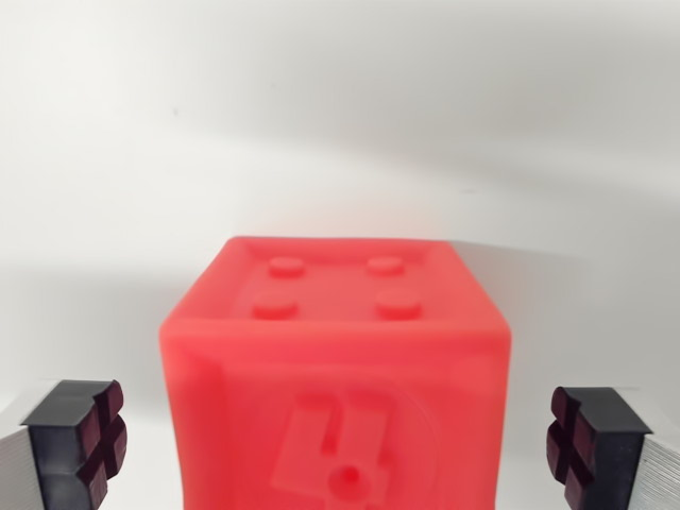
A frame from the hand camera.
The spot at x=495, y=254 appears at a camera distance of 131 mm.
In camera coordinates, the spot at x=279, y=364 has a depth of 84 mm.
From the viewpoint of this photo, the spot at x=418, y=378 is 85 mm away.
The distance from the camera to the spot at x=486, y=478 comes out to 90 mm.
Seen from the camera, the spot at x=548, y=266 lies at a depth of 132 mm.
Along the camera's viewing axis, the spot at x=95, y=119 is 122 mm out.
